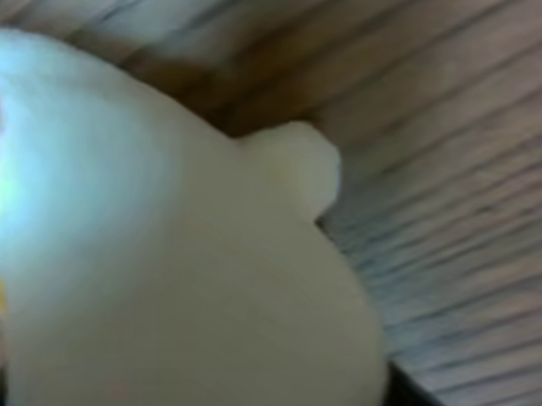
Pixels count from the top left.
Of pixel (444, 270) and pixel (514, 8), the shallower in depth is pixel (514, 8).
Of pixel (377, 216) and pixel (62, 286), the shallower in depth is pixel (62, 286).
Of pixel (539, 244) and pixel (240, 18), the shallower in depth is pixel (240, 18).
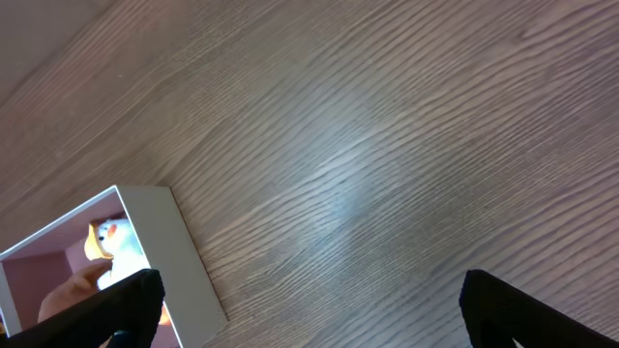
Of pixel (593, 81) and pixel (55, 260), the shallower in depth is pixel (593, 81).
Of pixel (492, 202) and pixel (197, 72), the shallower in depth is pixel (492, 202).
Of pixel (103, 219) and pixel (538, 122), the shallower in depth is pixel (538, 122).
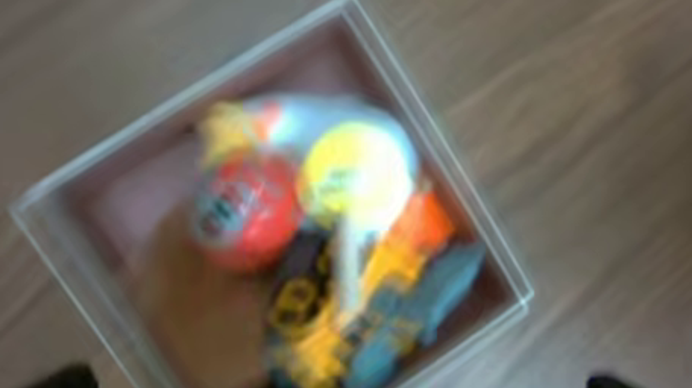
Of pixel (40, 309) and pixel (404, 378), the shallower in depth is pixel (404, 378).
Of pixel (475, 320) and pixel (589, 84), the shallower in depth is pixel (475, 320).
